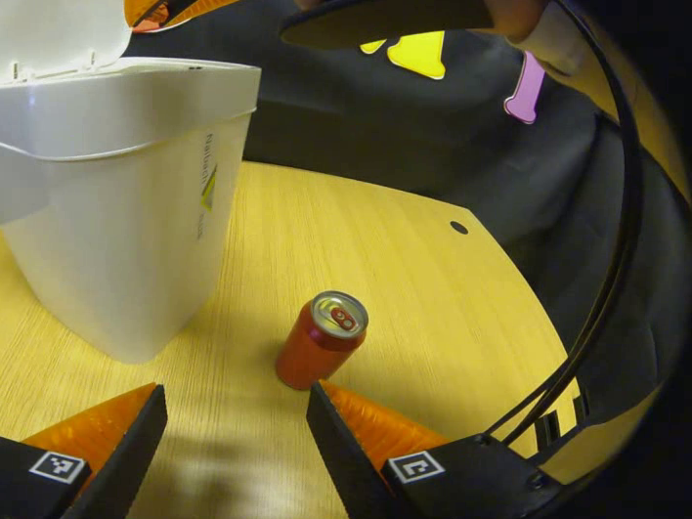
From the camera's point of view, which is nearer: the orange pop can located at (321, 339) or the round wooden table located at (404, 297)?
orange pop can
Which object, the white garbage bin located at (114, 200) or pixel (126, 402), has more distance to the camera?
white garbage bin located at (114, 200)
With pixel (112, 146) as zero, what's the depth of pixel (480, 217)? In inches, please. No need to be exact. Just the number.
30
